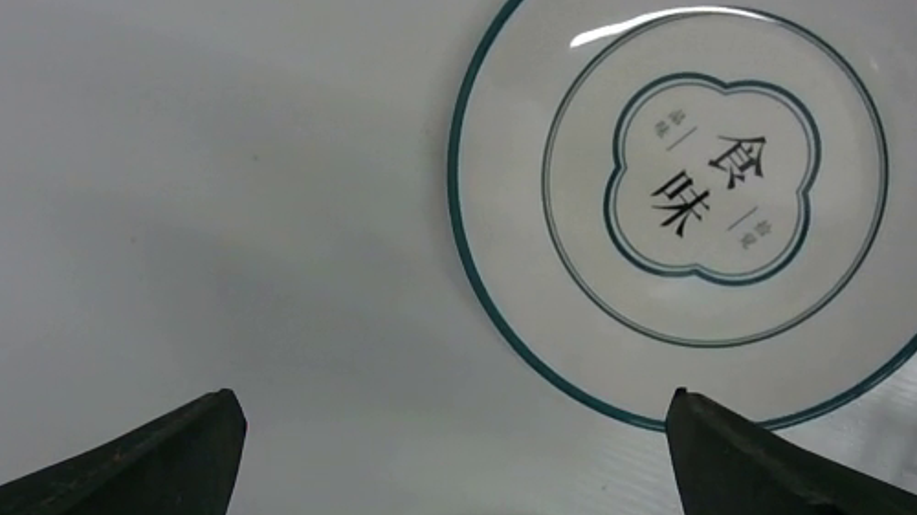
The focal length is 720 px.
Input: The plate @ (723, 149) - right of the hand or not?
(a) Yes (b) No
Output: a
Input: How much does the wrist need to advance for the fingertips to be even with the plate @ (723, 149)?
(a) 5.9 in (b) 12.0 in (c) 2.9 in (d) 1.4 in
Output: a
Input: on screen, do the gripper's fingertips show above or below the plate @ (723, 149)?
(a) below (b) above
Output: a
